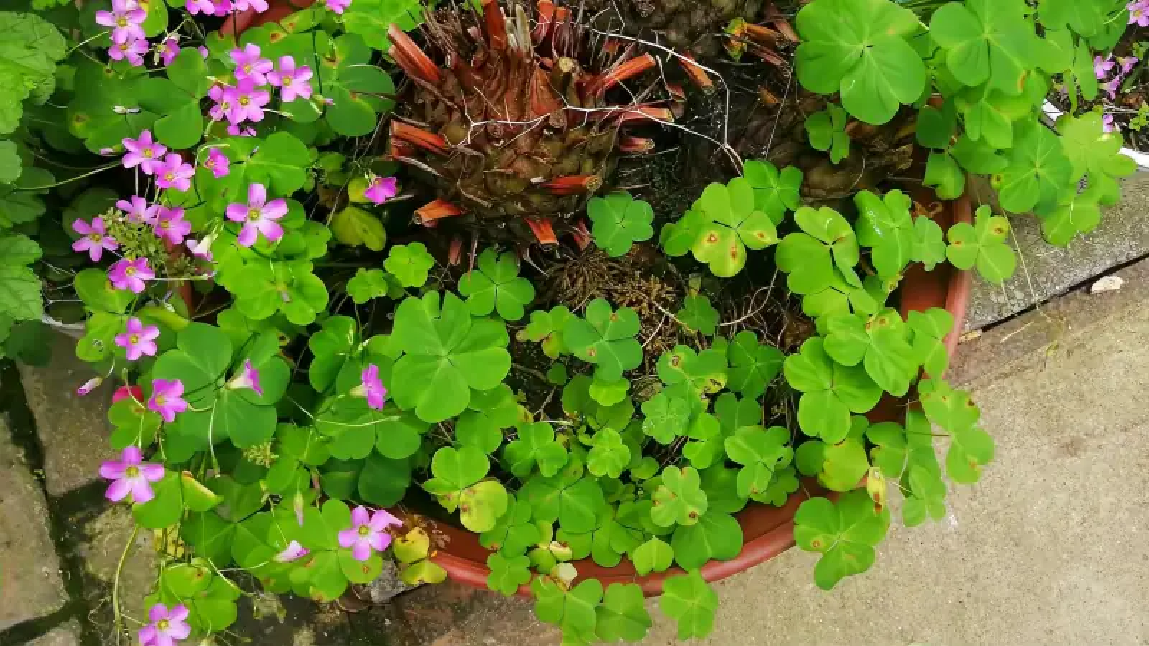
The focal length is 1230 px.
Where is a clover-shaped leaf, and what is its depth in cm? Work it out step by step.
Position in the image: (444, 356)
Edge pixels: (428, 421), (458, 299)
Size in pixels = √((458 − 428)² + (421 − 299)²) = 126 px
True size ≈ 4.2 cm
Distance from the camera = focal length × true size / size in pixels = 1230 × 4.2 / 126 = 41.0 cm
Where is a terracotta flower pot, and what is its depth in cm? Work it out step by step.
Position in the image: (756, 517)
Edge pixels: (523, 595), (967, 302)
Size in pixels = √((967 − 523)² + (595 − 302)²) = 532 px
True size ≈ 19.7 cm
Distance from the camera = focal length × true size / size in pixels = 1230 × 19.7 / 532 = 45.5 cm
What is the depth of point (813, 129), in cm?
42.6
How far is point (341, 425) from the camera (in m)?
0.41
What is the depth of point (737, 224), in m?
0.43
